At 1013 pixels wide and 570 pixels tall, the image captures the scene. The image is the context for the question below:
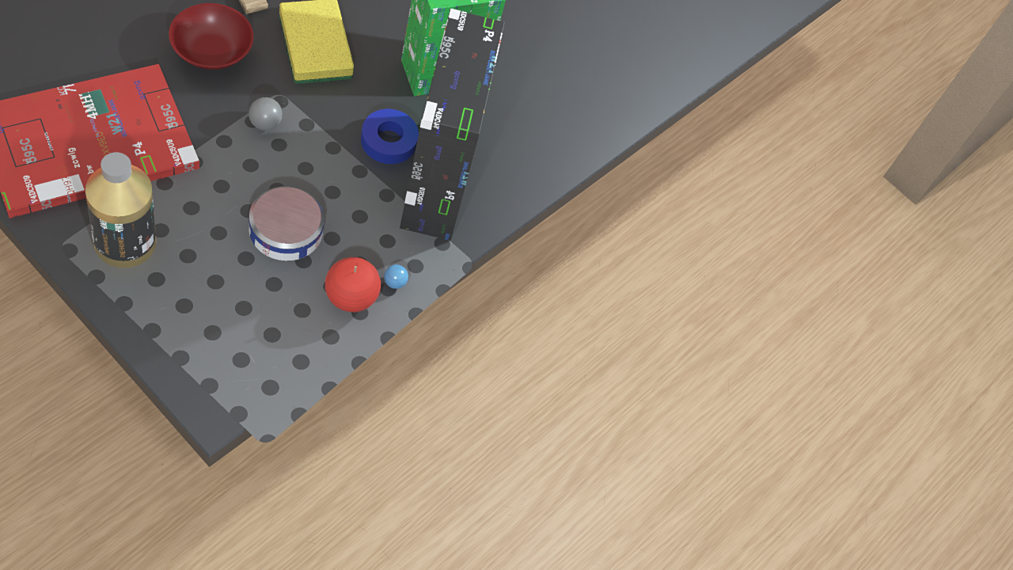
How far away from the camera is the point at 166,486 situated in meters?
2.168

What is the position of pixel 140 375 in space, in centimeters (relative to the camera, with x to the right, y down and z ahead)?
(-39.3, 9.7, 145.9)

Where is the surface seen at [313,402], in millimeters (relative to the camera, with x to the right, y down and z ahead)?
(-210, 128, 1478)

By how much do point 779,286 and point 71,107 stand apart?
56.54 inches

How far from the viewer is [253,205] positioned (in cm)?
155.1

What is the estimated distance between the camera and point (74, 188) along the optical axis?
1.542 meters

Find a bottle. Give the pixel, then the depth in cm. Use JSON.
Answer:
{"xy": [121, 212], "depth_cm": 142.9}

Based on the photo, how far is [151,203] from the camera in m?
1.462

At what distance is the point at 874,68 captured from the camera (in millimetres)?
2905

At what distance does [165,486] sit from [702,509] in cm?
89.2

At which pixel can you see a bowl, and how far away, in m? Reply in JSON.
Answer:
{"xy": [210, 36], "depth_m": 1.699}

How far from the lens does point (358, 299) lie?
1503mm

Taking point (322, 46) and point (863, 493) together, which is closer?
point (322, 46)

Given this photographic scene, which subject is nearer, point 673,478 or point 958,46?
point 673,478

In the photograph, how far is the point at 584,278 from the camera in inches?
98.70

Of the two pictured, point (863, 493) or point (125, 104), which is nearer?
point (125, 104)

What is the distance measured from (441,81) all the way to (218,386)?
0.407 meters

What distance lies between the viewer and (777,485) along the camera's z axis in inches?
93.01

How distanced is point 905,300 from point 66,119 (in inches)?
65.20
